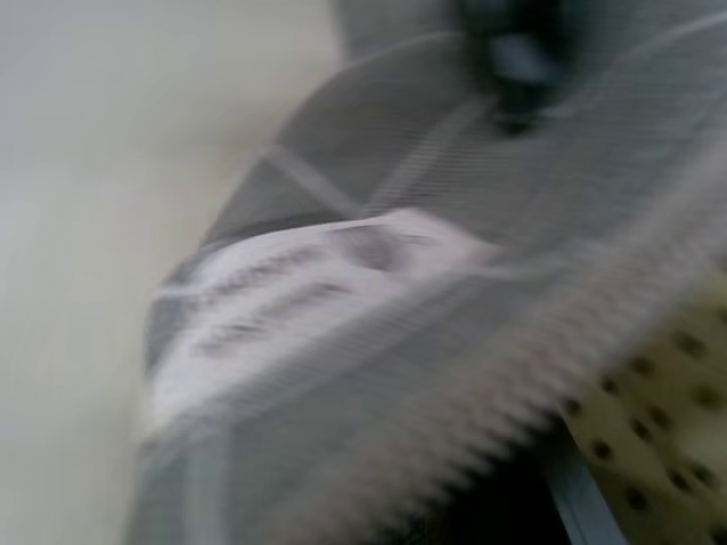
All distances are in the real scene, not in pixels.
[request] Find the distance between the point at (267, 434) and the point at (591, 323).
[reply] The point at (267, 434) and the point at (591, 323) are 4.8 cm apart.
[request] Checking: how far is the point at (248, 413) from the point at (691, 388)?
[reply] The distance of the point at (248, 413) from the point at (691, 388) is about 6.0 cm.
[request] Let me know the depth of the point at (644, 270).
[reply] The point at (644, 270) is at a depth of 6.5 cm.
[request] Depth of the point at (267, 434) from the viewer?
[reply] The point at (267, 434) is at a depth of 5.1 cm.
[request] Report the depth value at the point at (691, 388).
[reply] The camera sees the point at (691, 388) at a depth of 6.3 cm.
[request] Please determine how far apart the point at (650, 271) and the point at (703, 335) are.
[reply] The real-world distance between the point at (650, 271) and the point at (703, 335) is approximately 1.1 cm.
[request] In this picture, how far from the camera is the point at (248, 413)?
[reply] The range from the camera to the point at (248, 413) is 5.2 cm.
